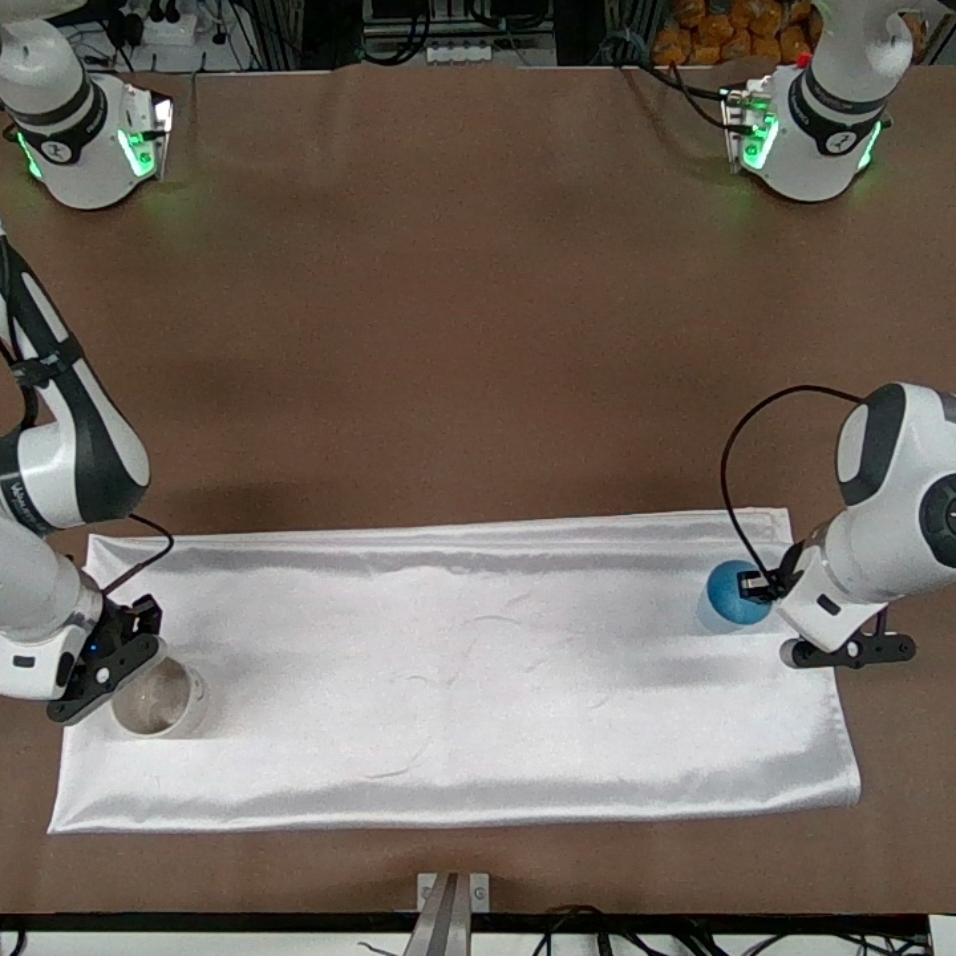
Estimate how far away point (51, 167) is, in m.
1.22
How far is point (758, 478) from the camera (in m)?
1.11
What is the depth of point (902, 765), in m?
0.99
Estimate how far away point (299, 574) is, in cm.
107.8
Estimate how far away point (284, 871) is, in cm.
96.9
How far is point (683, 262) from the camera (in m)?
1.22
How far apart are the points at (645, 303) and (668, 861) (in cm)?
70.5
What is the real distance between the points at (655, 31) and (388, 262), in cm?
125.9
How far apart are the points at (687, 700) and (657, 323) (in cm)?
50.2
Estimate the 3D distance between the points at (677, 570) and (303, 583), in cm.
45.7
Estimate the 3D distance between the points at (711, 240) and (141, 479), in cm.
86.0
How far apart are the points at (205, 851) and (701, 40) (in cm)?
208.4
